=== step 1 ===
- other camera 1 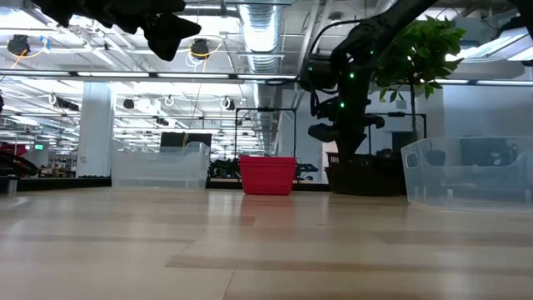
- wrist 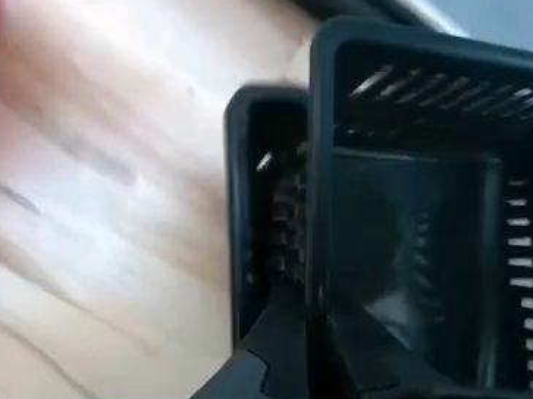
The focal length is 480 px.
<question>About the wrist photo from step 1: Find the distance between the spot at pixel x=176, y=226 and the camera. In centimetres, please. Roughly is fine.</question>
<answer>18 cm</answer>
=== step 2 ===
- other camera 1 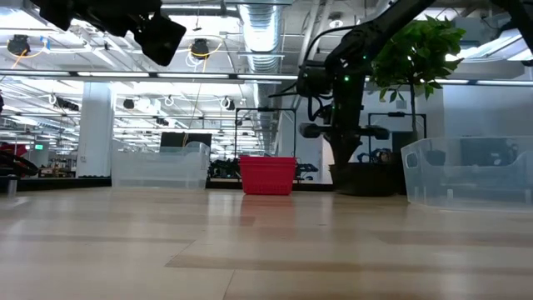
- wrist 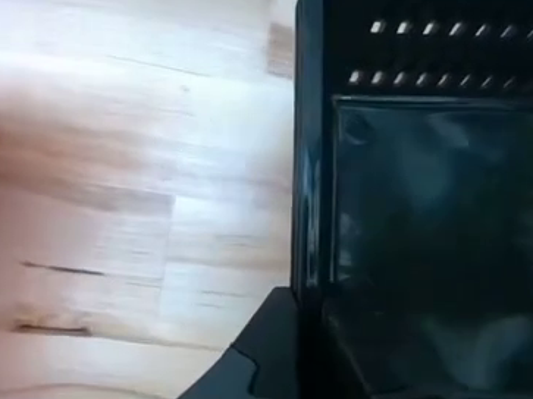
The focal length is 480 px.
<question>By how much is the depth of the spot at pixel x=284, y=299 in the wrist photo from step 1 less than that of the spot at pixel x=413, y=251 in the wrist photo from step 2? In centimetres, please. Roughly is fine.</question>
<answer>6 cm</answer>
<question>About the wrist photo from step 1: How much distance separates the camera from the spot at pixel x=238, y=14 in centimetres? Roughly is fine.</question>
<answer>20 cm</answer>
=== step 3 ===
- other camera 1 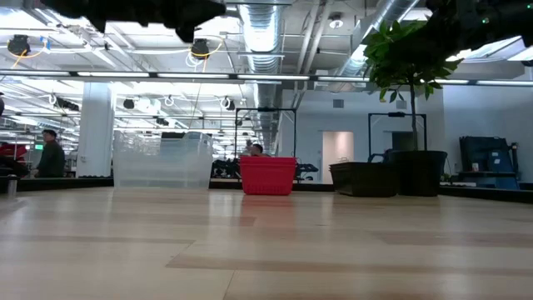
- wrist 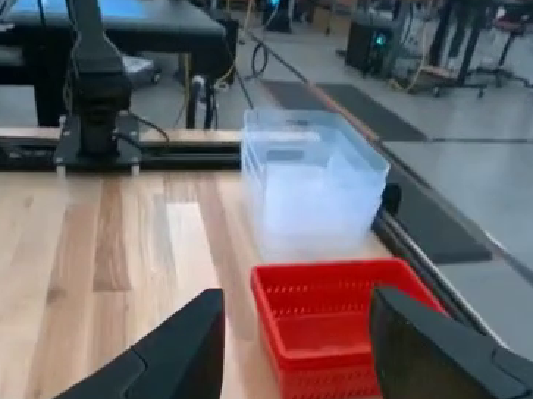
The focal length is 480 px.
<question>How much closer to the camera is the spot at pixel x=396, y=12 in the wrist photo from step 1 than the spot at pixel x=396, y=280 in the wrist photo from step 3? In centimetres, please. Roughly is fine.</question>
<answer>27 cm</answer>
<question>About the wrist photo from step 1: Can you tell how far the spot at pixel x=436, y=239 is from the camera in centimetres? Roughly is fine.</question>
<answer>16 cm</answer>
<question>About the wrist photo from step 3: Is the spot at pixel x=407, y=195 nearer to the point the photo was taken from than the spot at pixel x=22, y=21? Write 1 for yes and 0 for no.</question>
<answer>0</answer>
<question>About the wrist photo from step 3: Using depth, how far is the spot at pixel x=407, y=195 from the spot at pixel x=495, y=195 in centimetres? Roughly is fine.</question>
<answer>59 cm</answer>
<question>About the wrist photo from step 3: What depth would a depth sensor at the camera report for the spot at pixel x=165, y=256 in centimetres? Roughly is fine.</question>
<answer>55 cm</answer>
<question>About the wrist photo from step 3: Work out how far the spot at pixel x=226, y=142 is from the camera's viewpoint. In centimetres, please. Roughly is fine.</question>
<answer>84 cm</answer>
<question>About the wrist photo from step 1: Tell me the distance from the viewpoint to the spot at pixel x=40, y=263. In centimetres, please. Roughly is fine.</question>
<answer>16 cm</answer>
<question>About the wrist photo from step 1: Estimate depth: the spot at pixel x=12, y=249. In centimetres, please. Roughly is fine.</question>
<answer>16 cm</answer>
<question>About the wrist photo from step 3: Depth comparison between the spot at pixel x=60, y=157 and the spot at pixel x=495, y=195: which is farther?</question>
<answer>the spot at pixel x=495, y=195</answer>
